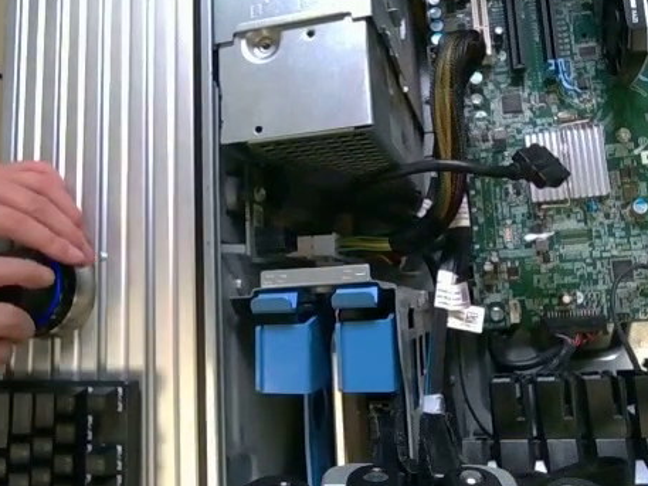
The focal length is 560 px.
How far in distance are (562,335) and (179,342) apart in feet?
0.855

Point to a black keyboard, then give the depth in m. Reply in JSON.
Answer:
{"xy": [38, 459], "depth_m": 0.394}

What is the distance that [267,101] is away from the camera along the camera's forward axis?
0.727 ft

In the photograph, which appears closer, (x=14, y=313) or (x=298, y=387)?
(x=298, y=387)

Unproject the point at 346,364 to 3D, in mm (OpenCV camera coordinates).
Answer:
(9, 46, 212)

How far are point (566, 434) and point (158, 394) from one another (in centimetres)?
28.4

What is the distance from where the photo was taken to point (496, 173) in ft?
0.826

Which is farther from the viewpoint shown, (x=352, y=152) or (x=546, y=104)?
(x=546, y=104)

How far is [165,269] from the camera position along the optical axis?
42.2cm

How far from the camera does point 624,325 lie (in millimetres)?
315

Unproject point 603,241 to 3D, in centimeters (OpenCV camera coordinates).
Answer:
(16.2, -0.1, 31.2)

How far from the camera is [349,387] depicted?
0.690 feet

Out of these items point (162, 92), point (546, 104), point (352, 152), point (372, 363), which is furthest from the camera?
point (162, 92)

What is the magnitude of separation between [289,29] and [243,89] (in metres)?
0.031

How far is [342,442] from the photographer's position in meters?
0.214

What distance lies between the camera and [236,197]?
0.787ft

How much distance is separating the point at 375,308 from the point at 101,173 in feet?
1.037

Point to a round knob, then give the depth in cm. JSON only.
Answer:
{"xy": [54, 299], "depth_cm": 41.3}

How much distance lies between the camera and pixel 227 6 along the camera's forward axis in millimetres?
229
